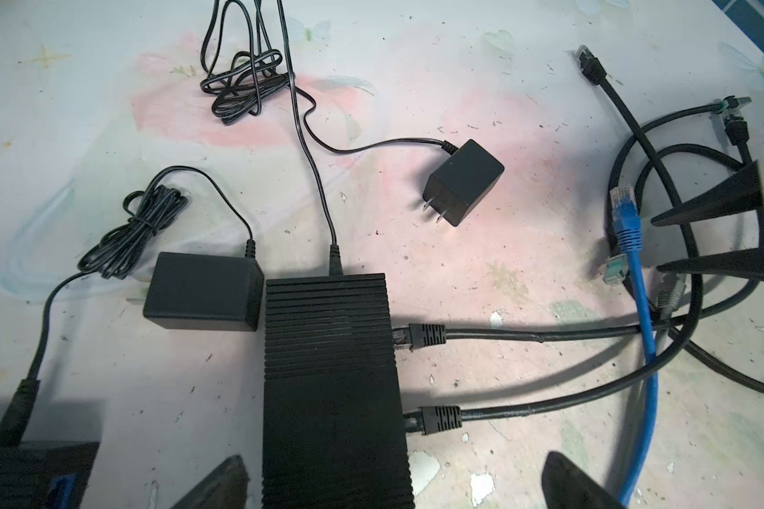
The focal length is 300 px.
If the gripper drifted off the switch at [328, 371] and ended up over the black pronged adapter at [462, 181], which way did it drift, right or left?
right
Which direction word would guide someone correctly about where the switch at [328, 371] is relative to the black pronged adapter at [462, 181], right or left?
left
Suppose a haze effect is added that grows stronger toward the bottom of the picture; which of the switch at [328, 371] or the loose blue plug at [625, 204] looks hazier?
the switch
Suppose the picture is rotated 180 degrees. Which side of the gripper would the loose blue plug at [625, 204] then be on, left or right?
left
